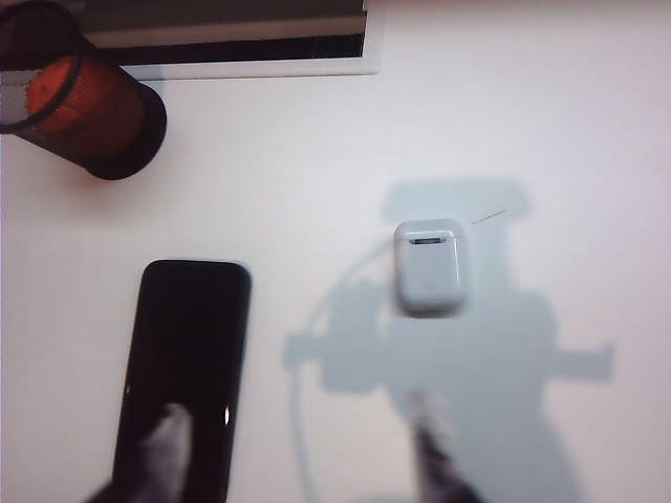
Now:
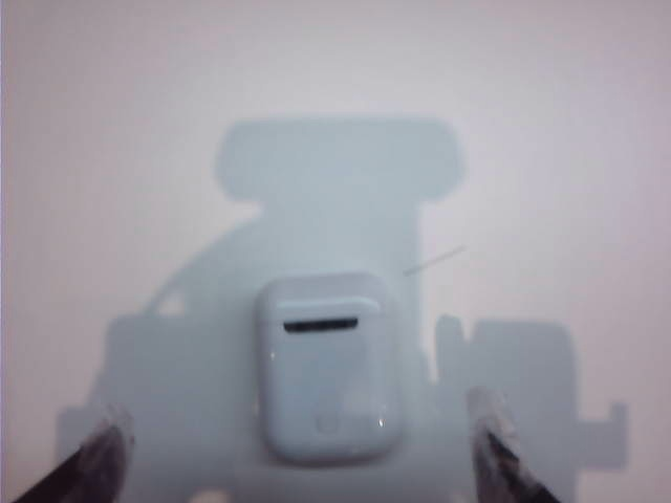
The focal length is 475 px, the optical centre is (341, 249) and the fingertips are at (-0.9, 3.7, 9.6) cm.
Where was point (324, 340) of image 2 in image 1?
[429, 248]
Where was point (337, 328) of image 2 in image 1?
[435, 243]
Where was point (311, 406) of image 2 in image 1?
[422, 277]
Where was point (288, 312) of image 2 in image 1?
[411, 235]
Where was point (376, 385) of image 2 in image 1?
[454, 268]
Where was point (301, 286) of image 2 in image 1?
[417, 224]
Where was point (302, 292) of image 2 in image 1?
[417, 226]
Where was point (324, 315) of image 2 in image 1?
[428, 237]
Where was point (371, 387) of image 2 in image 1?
[452, 269]
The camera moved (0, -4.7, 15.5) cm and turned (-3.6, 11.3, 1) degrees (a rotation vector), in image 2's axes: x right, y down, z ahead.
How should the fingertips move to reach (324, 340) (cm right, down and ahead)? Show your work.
Match in image 1: (429, 248)
Lens distortion: small
Corrected for the turn = (429, 248) rotated by (3.6, -11.3, -1) degrees = (334, 218)
Shift in y = 218 - 340 = -122 px
Pixels from centre = 218 - 249 = -31 px
Depth = (focal length * move down - pixels from centre * move ahead) / shift = (475 * (-4.7) - (-31) * 15.5) / (-122) = (-2232.5 - (-480.5)) / (-122) = -1752 / (-122) = 14.4 cm
Right of the camera = (x - centre x) * depth / focal length = (324 - 341) * 14.4 / 475 = -0.5 cm
Down from the camera = (y - centre y) * depth / focal length = (340 - 249) * 14.4 / 475 = 2.8 cm
Offset = (right, down, depth) - fingertips = (-0.5, 2.8, 14.4) - (-0.9, 3.7, 9.6) = (0.4, -0.9, 4.8) cm
Would closing now pinch that exact spot? no
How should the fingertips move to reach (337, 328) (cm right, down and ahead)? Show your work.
Match in image 1: (435, 243)
Lens distortion: small
Corrected for the turn = (435, 243) rotated by (3.6, -11.3, -1) degrees = (340, 213)
Shift in y = 213 - 328 = -115 px
Pixels from centre = 213 - 249 = -36 px
Depth = (focal length * move down - pixels from centre * move ahead) / shift = (475 * (-4.7) - (-36) * 15.5) / (-115) = (-2232.5 - (-558)) / (-115) = -1674.5 / (-115) = 14.6 cm
Right of the camera = (x - centre x) * depth / focal length = (337 - 341) * 14.6 / 475 = -0.1 cm
Down from the camera = (y - centre y) * depth / focal length = (328 - 249) * 14.6 / 475 = 2.4 cm
Offset = (right, down, depth) - fingertips = (-0.1, 2.4, 14.6) - (-0.9, 3.7, 9.6) = (0.8, -1.3, 5.0) cm
Would closing now pinch that exact spot? no
